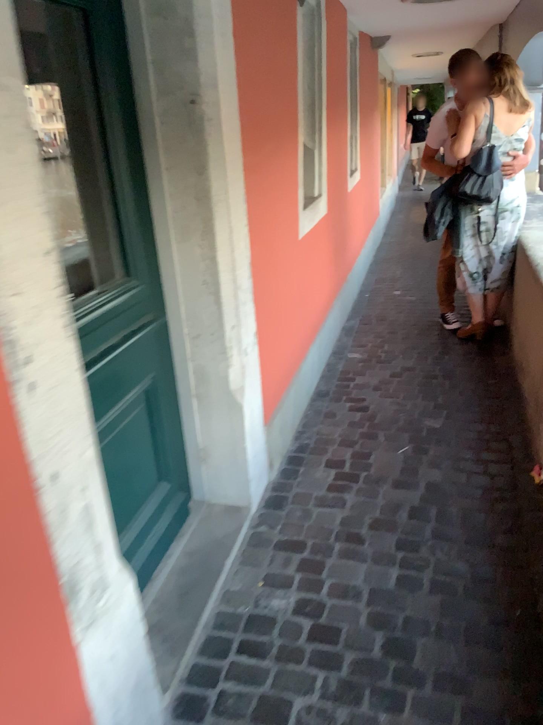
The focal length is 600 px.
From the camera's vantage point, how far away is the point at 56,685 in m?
1.08

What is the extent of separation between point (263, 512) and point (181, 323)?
2.61 feet

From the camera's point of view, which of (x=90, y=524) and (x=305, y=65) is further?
(x=305, y=65)

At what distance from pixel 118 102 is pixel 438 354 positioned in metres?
2.53

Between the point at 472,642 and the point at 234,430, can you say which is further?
the point at 234,430

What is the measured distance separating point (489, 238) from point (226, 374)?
227 centimetres

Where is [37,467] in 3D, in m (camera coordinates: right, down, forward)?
(-0.39, 0.19, 1.00)

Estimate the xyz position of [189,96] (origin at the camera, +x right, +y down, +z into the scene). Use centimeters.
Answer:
(-24, -76, 179)

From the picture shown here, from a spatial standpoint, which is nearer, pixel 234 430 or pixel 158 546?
pixel 158 546

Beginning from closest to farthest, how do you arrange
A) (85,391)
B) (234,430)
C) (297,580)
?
(85,391) < (297,580) < (234,430)

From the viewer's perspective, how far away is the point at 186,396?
218 cm

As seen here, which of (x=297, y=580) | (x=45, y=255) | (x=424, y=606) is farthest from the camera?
(x=297, y=580)

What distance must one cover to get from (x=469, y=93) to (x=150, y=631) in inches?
129

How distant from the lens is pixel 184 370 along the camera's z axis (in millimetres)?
2141

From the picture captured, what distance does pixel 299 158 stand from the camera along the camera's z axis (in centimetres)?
290

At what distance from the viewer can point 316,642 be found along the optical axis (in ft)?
5.55

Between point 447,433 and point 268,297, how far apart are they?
1.07 meters

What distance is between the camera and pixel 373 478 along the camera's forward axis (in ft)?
8.10

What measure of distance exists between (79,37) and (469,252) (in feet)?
8.87

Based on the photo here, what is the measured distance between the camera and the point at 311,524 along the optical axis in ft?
7.27

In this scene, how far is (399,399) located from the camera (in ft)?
10.3

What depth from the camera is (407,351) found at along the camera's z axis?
3787 mm

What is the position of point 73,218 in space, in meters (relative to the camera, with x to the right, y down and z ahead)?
(-0.43, -0.30, 1.33)
